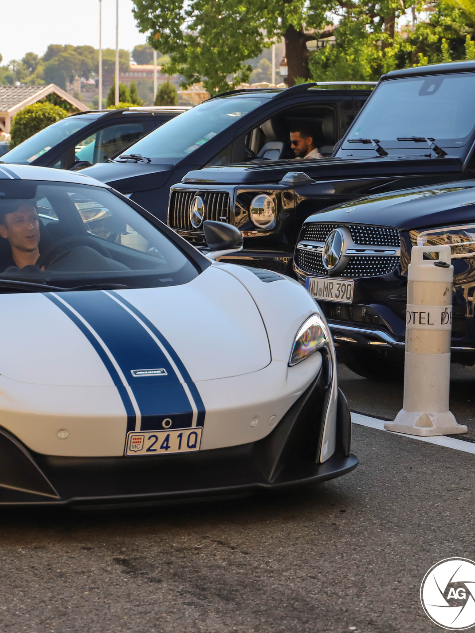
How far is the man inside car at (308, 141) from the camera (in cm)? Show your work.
Edge pixels: (306, 123), (306, 158)
Actual span ≈ 31.2 cm
Span in pixels = 158 − 123 = 35 px
Focal length ≈ 1270 px
Depth = focal length × actual span ÷ span in pixels = 1270 × 31.2 ÷ 35 = 1132.1 cm
